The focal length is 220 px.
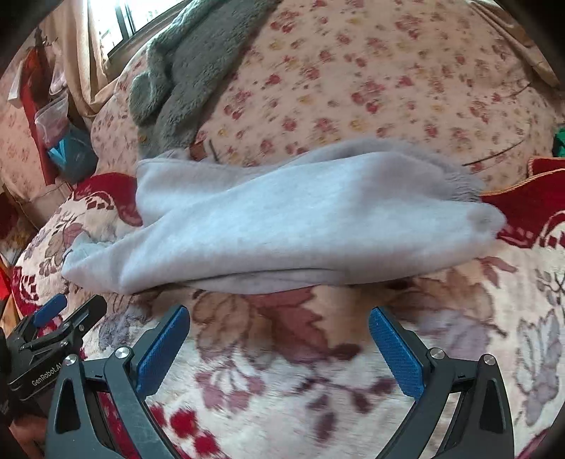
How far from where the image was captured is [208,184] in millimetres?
326

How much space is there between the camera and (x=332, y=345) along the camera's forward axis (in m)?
0.172

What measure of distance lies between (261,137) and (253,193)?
0.219 metres

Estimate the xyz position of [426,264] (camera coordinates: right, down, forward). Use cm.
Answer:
(14.0, 2.3, 17.3)

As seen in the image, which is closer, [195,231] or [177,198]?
[195,231]

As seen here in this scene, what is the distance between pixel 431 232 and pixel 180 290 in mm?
294

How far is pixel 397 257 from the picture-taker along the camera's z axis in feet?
0.552

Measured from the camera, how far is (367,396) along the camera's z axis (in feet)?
0.425

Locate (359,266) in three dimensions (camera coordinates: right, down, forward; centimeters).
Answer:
(6.5, 2.1, 17.0)

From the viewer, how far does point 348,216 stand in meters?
0.173

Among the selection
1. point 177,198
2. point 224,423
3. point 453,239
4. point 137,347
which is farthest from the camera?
point 177,198

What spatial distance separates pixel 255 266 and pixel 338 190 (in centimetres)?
10.2

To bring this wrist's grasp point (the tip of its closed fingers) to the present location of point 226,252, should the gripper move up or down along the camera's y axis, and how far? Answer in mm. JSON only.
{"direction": "up", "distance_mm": 27}

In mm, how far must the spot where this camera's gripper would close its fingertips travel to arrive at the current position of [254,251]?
59

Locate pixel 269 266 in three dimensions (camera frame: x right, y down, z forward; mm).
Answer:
(-9, 21, 179)

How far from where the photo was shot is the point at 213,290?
0.777ft

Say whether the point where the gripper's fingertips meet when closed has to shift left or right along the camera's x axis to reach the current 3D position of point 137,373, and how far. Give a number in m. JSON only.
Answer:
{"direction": "left", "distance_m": 0.053}

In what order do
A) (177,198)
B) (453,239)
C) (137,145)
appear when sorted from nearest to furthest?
(453,239)
(177,198)
(137,145)

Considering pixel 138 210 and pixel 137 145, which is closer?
pixel 138 210

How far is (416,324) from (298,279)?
4.88 inches

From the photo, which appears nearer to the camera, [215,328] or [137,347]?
[137,347]

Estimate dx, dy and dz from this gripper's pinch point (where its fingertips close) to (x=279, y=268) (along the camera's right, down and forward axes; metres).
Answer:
(-0.002, -0.014, 0.051)

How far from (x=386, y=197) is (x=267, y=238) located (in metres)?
0.129

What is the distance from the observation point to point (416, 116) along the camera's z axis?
0.284 meters

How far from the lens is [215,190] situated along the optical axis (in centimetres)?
32.0

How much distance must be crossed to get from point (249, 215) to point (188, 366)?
0.162m

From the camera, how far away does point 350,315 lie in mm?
189
